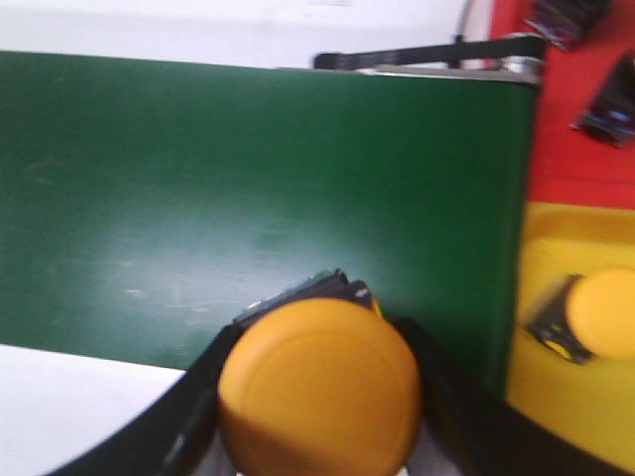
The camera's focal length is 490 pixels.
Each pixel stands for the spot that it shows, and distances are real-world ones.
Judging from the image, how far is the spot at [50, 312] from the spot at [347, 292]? ~16 centimetres
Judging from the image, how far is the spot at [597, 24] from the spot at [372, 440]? ~32 centimetres
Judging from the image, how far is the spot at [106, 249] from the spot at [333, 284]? ~13 centimetres
